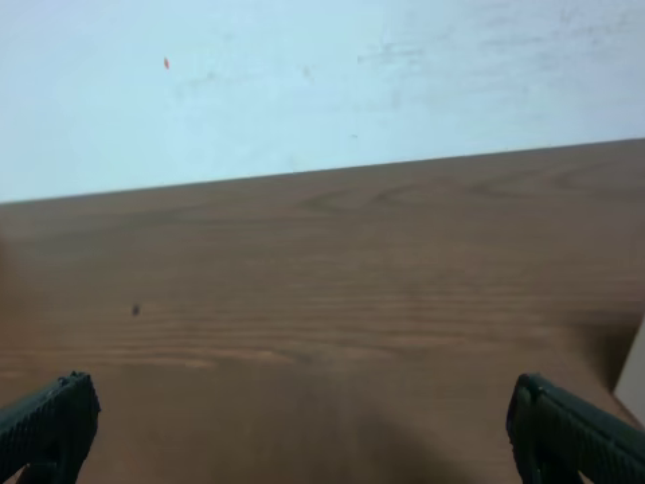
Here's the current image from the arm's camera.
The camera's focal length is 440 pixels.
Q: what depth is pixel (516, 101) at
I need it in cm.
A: 56.7
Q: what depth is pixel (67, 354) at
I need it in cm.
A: 35.0
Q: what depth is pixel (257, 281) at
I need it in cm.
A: 41.4
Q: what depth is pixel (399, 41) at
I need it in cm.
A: 52.6
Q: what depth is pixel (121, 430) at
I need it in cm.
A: 28.5
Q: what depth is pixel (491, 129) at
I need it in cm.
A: 58.7
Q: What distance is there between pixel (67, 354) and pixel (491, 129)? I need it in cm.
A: 55.0
